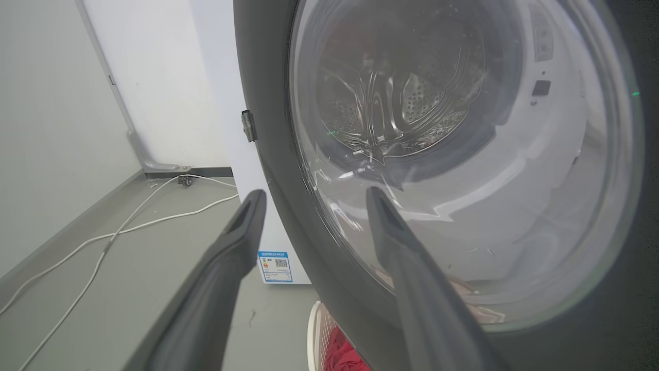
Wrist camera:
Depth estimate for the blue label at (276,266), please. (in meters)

0.593 m

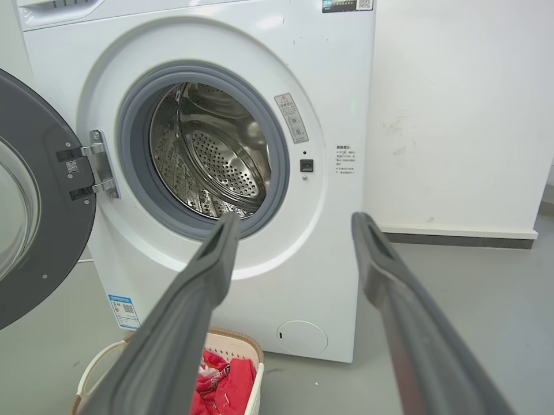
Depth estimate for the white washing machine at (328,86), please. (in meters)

0.411 m

